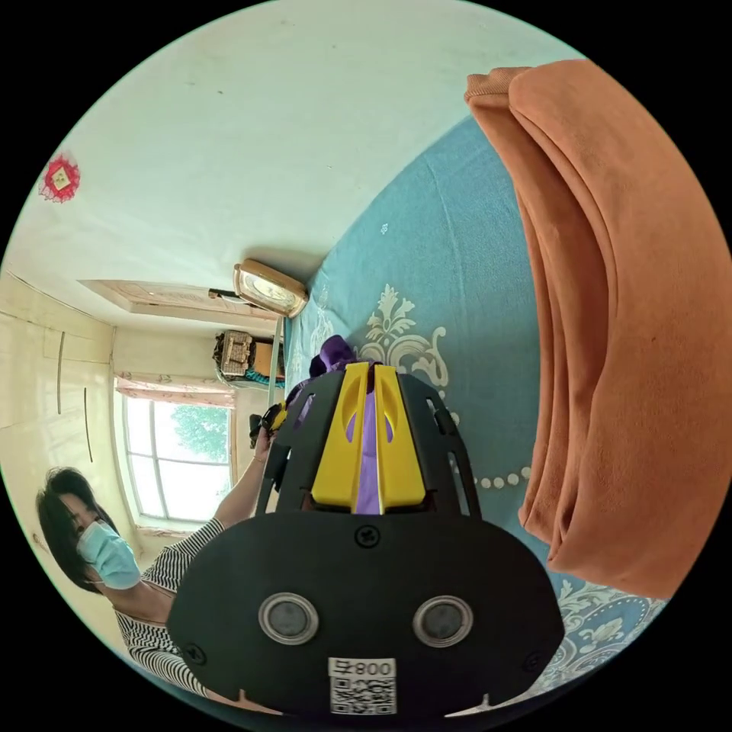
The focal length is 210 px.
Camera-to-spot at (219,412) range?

3025 mm.

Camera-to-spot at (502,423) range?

194 mm.

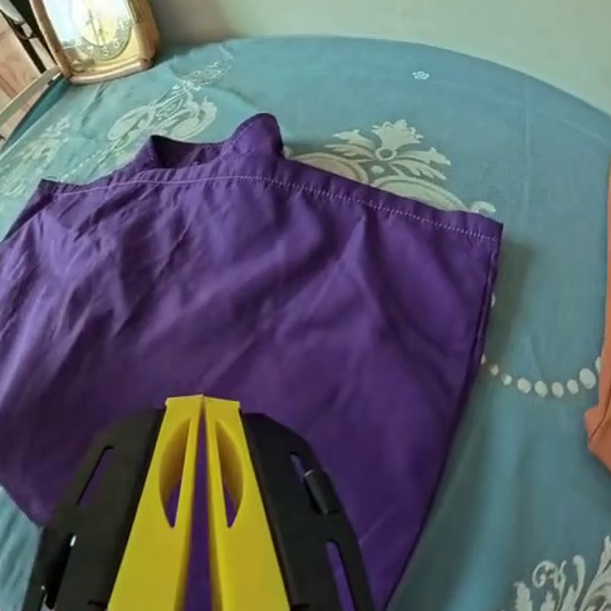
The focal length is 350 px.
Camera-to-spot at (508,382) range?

270 mm.

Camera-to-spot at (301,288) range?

321 mm.

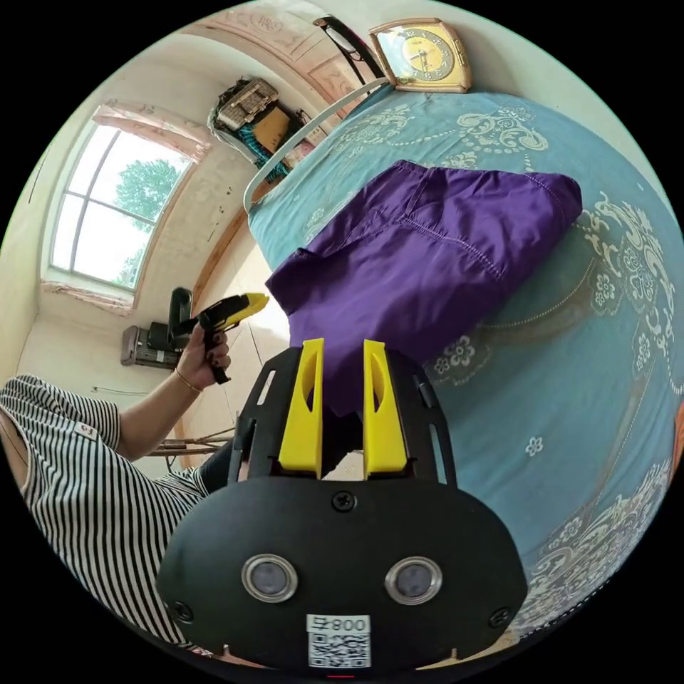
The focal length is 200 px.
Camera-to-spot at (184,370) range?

302 mm.

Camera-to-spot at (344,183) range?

444 mm.

